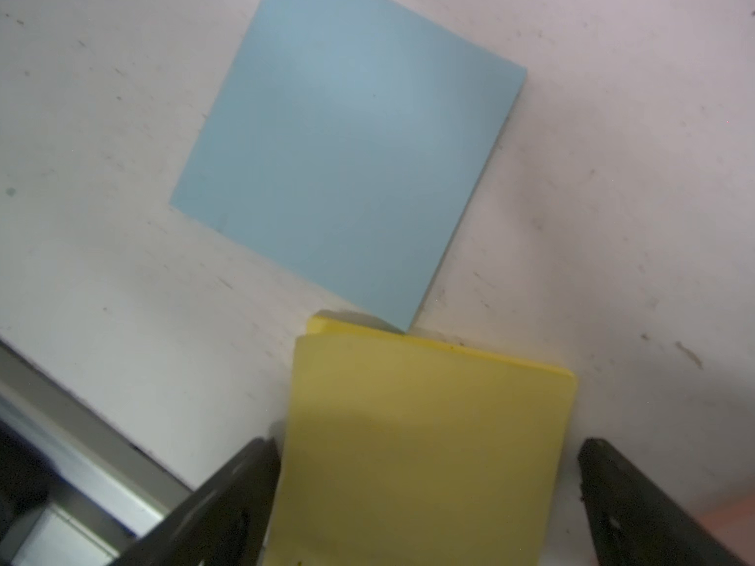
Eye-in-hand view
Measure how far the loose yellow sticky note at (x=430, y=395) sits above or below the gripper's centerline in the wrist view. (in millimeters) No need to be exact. 24 millimeters up
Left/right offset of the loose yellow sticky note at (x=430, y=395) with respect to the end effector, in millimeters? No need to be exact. 2 millimeters to the right
